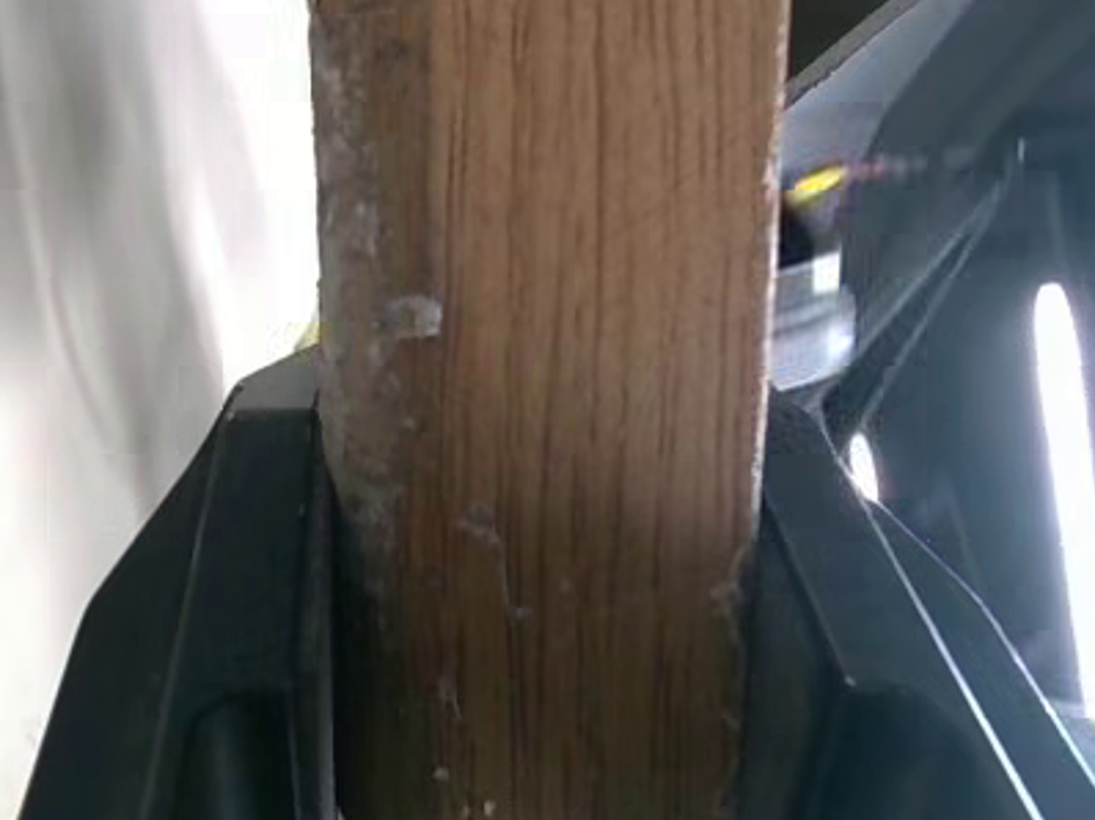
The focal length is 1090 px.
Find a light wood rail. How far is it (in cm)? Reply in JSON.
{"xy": [551, 295], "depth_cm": 6.3}
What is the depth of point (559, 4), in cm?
6.1
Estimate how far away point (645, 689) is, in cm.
6.8
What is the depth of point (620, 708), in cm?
6.8
